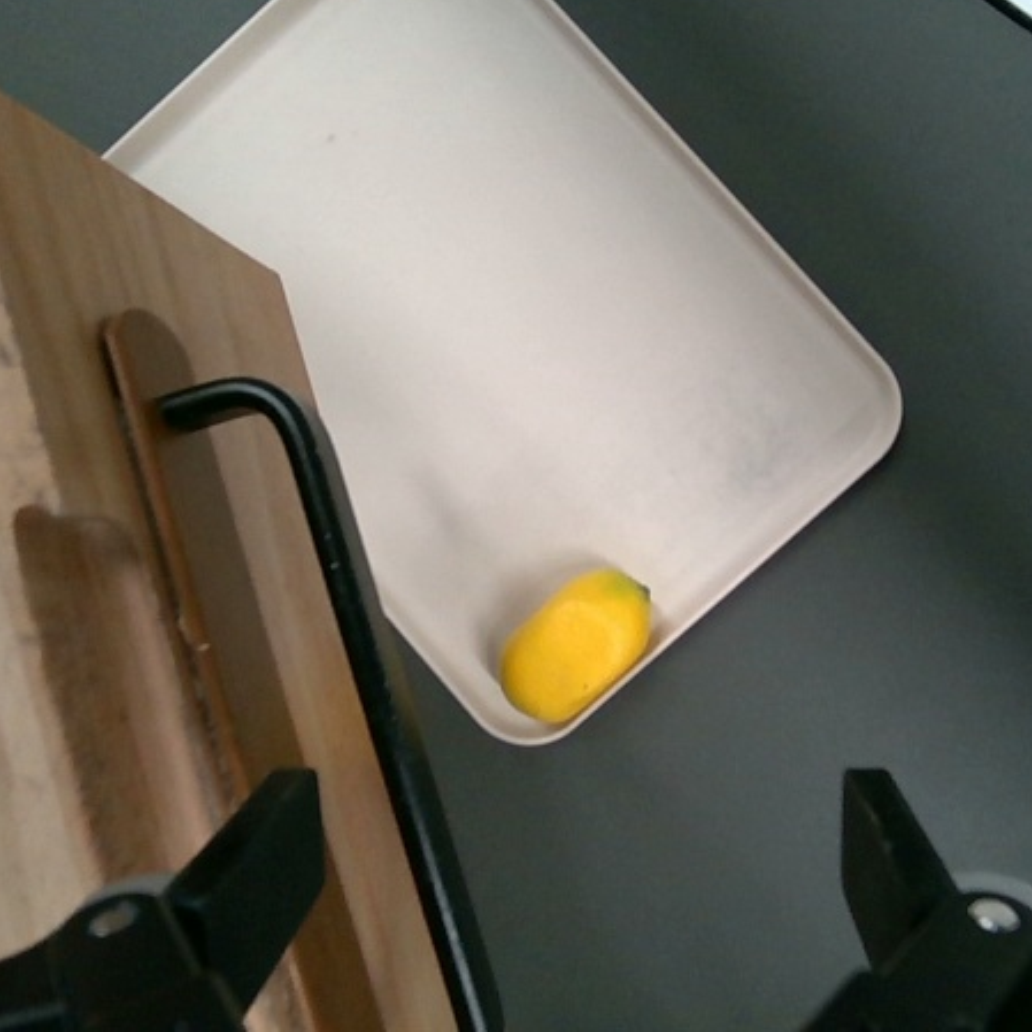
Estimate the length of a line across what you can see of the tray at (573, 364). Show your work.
Physical size: about 38.4 cm
Edge pixels: (231, 40), (726, 593)
Apparent size = sqrt((726 - 231)^2 + (593 - 40)^2) = 742 px
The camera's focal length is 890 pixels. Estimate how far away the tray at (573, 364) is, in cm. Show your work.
Distance from the camera = focal length * physical size / apparent size = 890 * 38.4 / 742 = 46.1 cm
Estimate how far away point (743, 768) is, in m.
0.449
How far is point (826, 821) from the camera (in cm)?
44.6
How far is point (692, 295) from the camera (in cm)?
45.0
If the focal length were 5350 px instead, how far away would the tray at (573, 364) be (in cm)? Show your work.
Distance from the camera = focal length * physical size / apparent size = 5350 * 38.4 / 742 = 276.9 cm
